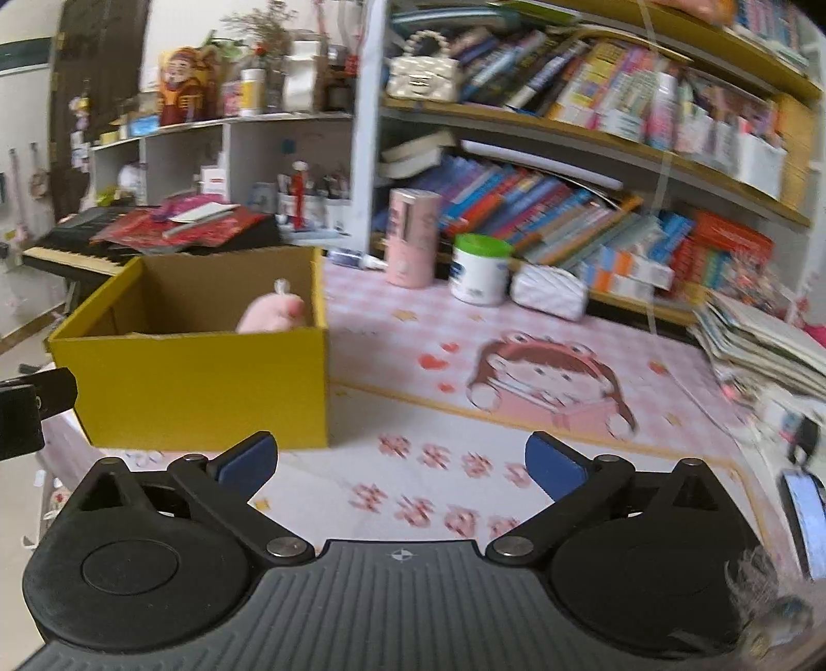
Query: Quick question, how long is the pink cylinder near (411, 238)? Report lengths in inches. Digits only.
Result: 6.7
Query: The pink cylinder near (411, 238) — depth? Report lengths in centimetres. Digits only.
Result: 62.6
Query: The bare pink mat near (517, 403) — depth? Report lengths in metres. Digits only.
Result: 0.409
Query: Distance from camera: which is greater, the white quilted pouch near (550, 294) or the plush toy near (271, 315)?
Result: white quilted pouch
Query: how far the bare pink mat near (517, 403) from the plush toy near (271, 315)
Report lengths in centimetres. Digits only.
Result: 28.1
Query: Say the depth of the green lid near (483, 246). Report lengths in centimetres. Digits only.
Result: 59.9
